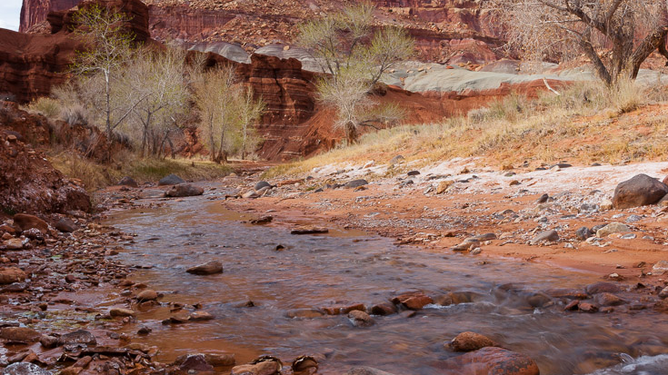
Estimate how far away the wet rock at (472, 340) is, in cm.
285.0
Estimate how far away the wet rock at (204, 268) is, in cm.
492.6
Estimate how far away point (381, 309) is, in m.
3.564
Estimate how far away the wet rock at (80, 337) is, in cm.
289.8
